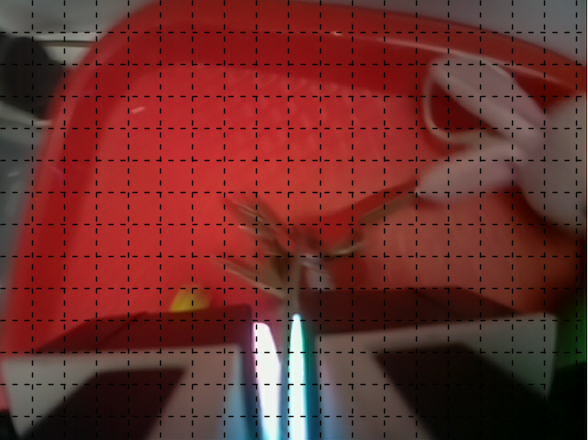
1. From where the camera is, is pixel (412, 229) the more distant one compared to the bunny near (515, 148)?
yep
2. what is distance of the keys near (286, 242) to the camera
about 10.3 centimetres
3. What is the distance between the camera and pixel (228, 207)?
about 11.0 centimetres
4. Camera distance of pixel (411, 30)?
about 8.4 centimetres
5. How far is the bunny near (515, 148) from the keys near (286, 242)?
about 7.0 centimetres
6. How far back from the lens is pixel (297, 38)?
about 9.6 centimetres
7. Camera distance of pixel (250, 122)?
about 11.0 centimetres
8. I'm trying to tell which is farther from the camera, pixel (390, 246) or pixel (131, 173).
pixel (131, 173)
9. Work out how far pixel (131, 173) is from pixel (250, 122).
about 5.5 centimetres
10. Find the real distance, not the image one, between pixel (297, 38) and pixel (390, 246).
about 7.3 centimetres
